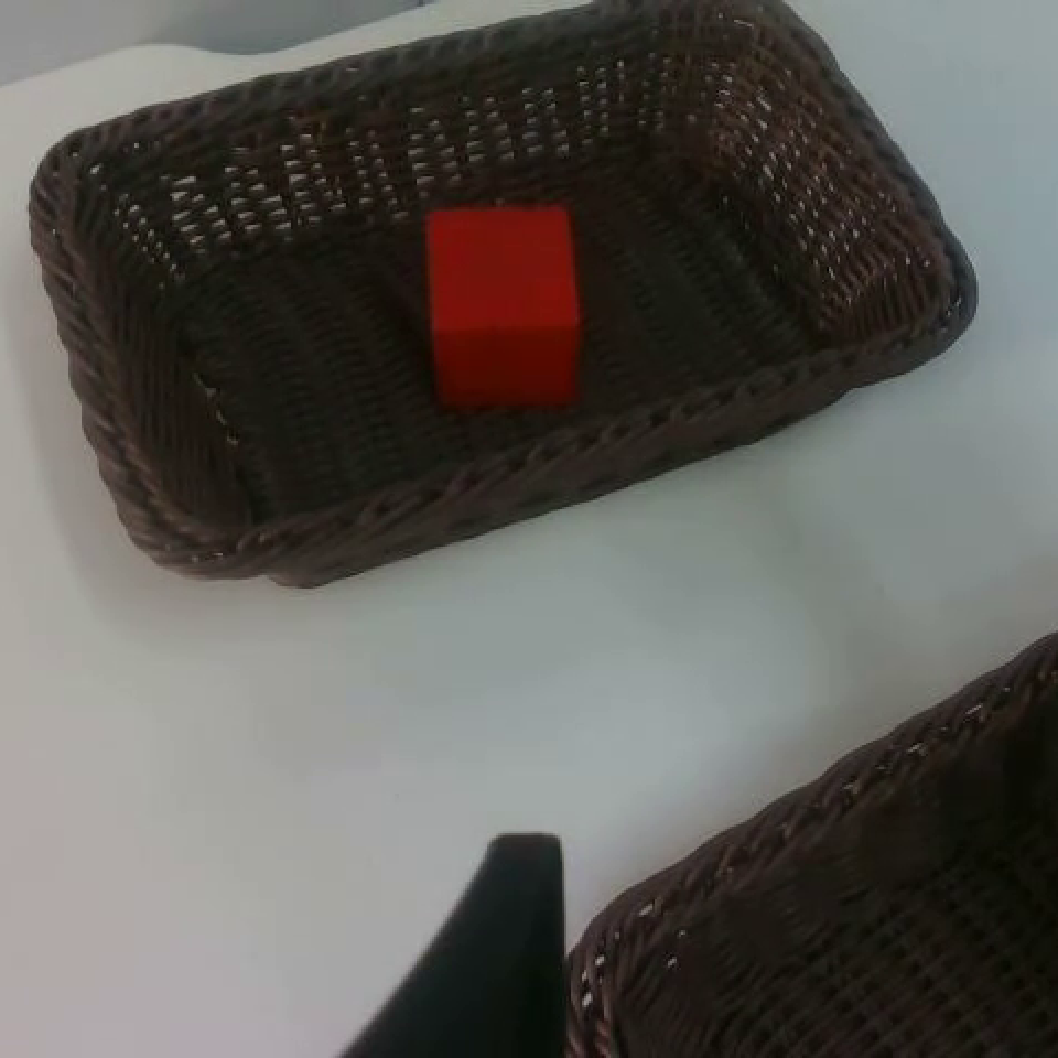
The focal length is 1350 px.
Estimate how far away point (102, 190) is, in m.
0.475
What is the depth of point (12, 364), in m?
0.512
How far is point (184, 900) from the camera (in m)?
0.417
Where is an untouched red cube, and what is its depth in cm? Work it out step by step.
Position in the image: (501, 263)
Edges: (501, 207), (507, 404)
Size in pixels = √((507 − 501)² + (404 − 207)²) = 197 px
True size ≈ 6.8 cm
Depth = focal length × true size / size in pixels = 1350 × 6.8 / 197 = 46.6 cm
